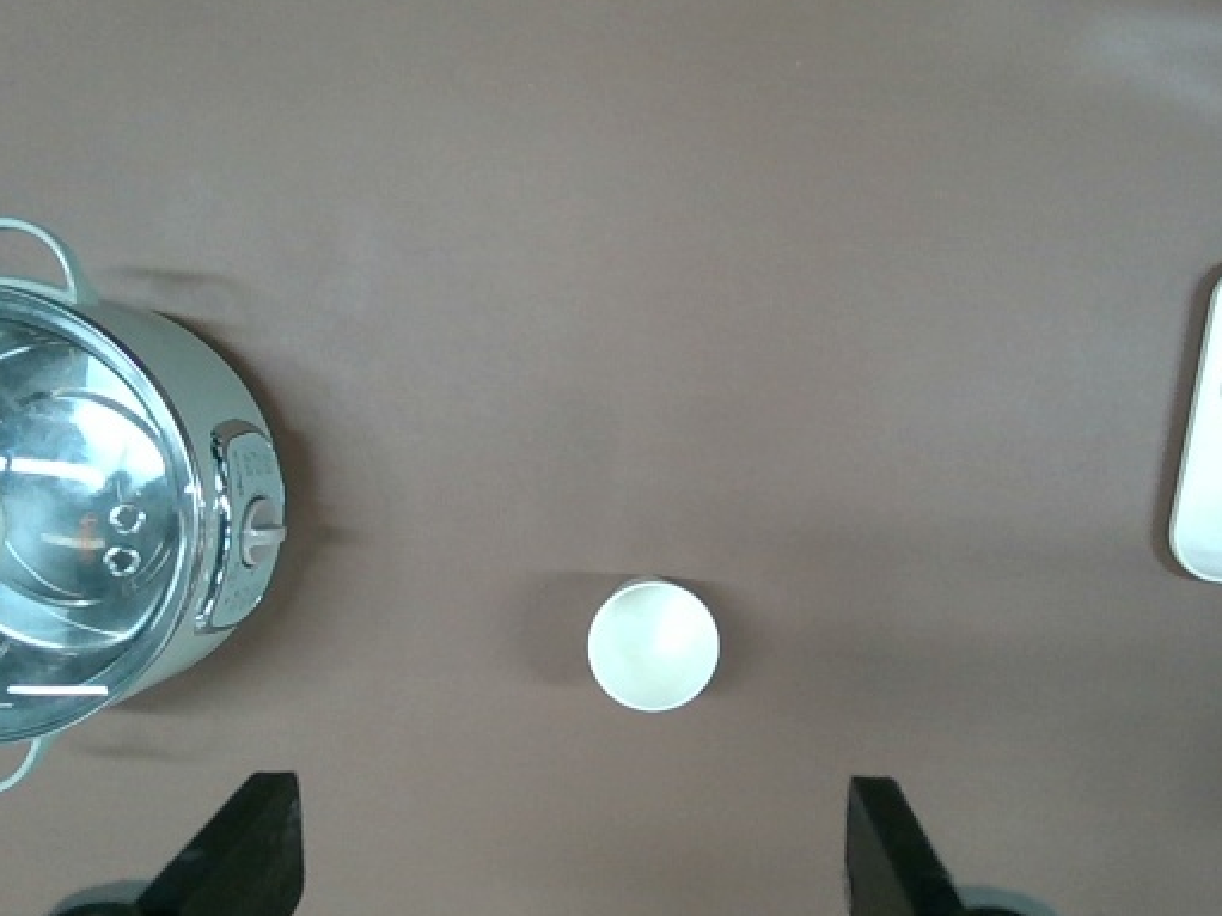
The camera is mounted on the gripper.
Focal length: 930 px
Question: How wide is the cup at (654, 639) where the fingers would close on it (cm)?
Answer: ~8 cm

